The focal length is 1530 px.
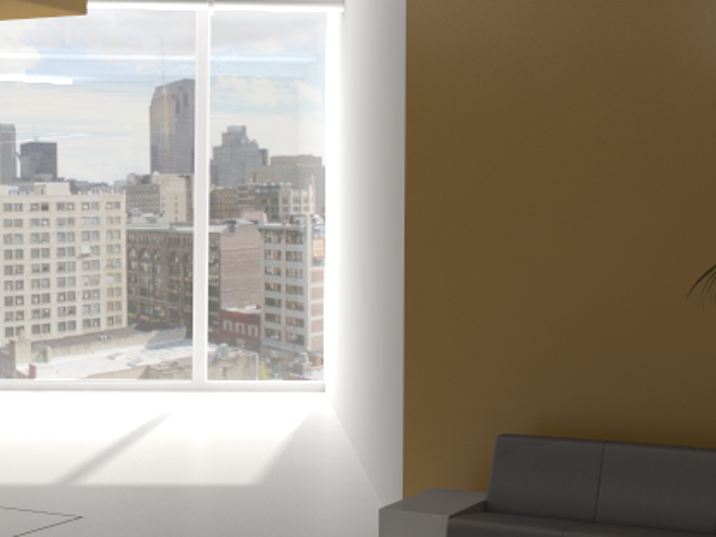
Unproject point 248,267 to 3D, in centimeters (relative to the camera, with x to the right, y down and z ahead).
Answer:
(-124, -1, 1724)

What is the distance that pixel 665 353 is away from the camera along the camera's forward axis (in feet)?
28.2

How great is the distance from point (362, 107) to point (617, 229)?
13.5 ft

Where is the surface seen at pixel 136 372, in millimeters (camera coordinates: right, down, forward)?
(-2490, 1167, 17187)

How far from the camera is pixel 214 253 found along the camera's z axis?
56.4ft

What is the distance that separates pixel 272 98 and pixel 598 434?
9.20 meters

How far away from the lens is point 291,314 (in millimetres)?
17304

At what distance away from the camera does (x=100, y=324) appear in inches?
675

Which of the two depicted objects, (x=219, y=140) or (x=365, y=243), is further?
(x=219, y=140)

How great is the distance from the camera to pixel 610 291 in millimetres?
8711

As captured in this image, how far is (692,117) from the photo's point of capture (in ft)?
27.8

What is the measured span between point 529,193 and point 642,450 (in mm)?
1619

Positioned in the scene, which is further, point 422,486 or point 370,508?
point 370,508

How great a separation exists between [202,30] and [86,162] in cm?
198

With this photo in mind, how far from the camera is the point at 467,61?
29.7 ft

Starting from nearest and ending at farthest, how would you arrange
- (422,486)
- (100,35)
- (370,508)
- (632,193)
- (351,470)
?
(632,193) → (422,486) → (370,508) → (351,470) → (100,35)

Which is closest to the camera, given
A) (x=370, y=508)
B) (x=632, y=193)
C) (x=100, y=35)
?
(x=632, y=193)

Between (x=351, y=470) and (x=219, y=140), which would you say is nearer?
(x=351, y=470)

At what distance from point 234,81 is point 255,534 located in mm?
8512

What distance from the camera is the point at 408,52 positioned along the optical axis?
9199 mm

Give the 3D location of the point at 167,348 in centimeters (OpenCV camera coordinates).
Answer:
(-214, 90, 1720)

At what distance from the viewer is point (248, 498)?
10.8 meters

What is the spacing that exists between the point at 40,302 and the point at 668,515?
10.4m
